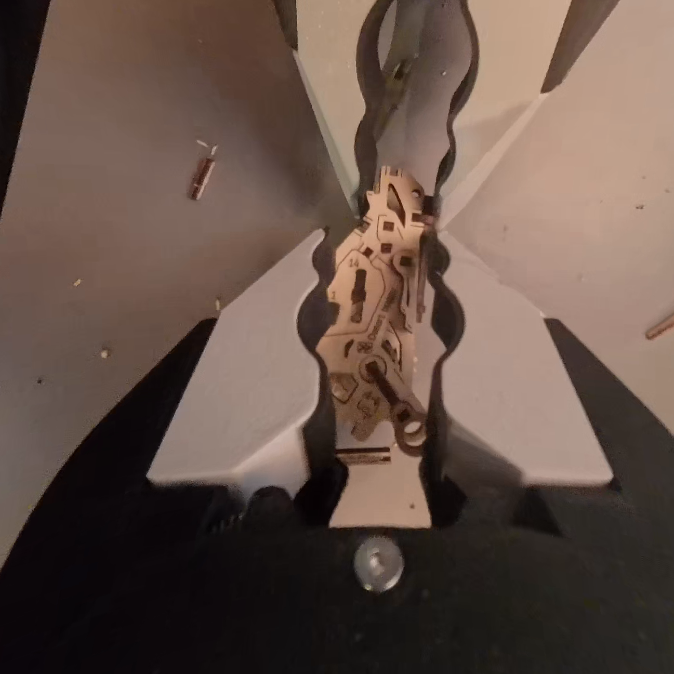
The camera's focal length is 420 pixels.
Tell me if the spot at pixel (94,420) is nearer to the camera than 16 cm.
No.
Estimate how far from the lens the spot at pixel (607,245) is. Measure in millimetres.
183 mm.
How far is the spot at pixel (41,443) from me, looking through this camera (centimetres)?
22.6 cm.
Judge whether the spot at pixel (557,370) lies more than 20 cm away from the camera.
No.
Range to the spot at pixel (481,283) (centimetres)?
10.0 cm.
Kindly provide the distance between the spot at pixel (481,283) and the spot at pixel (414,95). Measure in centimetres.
11.9 cm.
